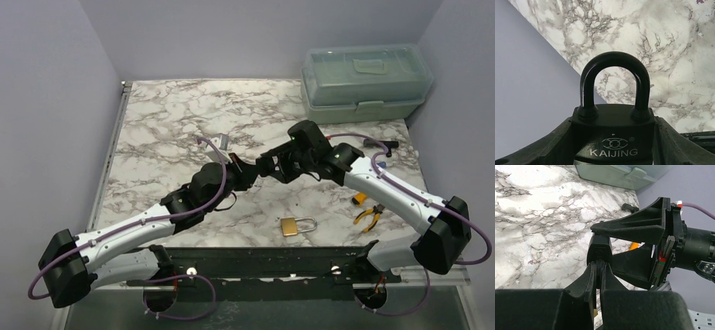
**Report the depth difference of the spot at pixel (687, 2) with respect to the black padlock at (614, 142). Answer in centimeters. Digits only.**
12.3

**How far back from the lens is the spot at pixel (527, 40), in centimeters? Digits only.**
75.6

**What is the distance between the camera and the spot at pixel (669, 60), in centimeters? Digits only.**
34.4

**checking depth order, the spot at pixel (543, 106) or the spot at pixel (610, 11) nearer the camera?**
spot at pixel (610, 11)

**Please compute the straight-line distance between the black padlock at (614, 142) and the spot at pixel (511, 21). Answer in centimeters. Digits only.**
75.3

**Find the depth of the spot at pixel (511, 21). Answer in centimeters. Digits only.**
76.0

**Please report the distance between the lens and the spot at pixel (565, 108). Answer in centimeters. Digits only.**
72.7

